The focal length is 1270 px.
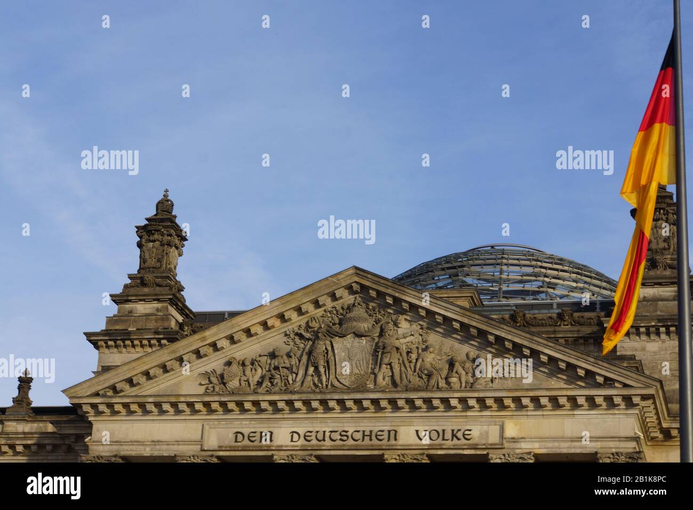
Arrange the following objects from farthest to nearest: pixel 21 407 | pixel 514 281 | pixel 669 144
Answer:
pixel 514 281
pixel 21 407
pixel 669 144

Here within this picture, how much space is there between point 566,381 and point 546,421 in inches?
73.0

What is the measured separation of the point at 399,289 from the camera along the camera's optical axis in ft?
181

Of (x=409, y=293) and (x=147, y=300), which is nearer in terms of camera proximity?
(x=409, y=293)

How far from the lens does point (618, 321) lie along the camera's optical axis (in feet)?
119

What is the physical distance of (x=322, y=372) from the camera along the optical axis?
55094mm

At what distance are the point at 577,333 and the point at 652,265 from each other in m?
4.92

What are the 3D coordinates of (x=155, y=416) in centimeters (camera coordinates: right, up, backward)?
(-846, -716, -5641)

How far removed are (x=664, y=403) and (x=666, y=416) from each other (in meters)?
0.90

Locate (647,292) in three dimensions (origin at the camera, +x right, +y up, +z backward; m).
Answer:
(14.37, -1.79, -60.84)

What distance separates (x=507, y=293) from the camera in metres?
75.2

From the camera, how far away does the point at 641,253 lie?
3538 centimetres

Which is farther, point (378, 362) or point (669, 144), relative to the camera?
point (378, 362)

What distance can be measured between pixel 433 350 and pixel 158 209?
19.6m

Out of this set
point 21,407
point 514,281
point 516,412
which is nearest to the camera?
point 516,412

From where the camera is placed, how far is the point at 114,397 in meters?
56.3

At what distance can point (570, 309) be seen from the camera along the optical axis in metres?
64.8

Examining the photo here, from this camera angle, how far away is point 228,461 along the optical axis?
55344mm

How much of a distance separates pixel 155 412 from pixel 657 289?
24214mm

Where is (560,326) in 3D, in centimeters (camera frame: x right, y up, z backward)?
(1029, -345, -6125)

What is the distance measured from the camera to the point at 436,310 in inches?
2144

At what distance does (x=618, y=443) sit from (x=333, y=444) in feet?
38.9

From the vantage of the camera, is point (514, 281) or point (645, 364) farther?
point (514, 281)
